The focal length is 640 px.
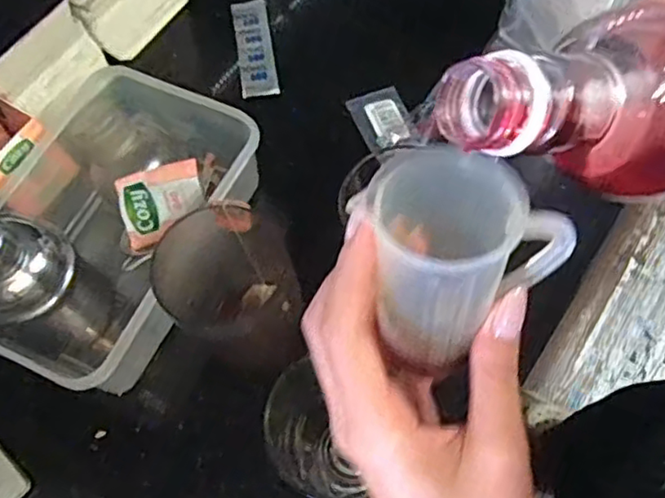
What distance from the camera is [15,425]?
1.713 ft

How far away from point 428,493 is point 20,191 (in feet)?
1.649

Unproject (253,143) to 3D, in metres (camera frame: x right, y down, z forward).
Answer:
(-0.064, -0.087, 0.544)

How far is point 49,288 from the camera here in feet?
1.609

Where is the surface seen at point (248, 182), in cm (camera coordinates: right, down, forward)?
(-7.6, -6.0, 59.8)

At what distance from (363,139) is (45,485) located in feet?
1.322

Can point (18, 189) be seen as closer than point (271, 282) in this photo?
No

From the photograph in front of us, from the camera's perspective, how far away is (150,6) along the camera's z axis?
66.7cm

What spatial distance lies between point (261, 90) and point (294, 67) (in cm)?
4.6

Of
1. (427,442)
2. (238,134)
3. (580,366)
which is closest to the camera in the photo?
(427,442)

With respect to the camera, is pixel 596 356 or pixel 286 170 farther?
pixel 596 356

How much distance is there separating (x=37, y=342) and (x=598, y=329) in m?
1.163

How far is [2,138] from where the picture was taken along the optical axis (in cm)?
61.3

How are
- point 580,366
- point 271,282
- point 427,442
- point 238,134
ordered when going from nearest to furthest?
point 427,442 < point 271,282 < point 238,134 < point 580,366

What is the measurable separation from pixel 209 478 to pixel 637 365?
112.5cm

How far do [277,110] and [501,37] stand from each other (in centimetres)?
22.4

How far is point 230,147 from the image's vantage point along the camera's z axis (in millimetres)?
603

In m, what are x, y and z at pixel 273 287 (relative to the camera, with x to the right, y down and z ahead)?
(-0.047, 0.032, 0.523)

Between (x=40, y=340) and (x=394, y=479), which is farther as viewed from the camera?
(x=40, y=340)

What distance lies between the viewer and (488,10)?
0.726m

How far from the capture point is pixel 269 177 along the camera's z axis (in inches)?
23.93

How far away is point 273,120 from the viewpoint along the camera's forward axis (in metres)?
0.631

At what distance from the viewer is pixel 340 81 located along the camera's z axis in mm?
673
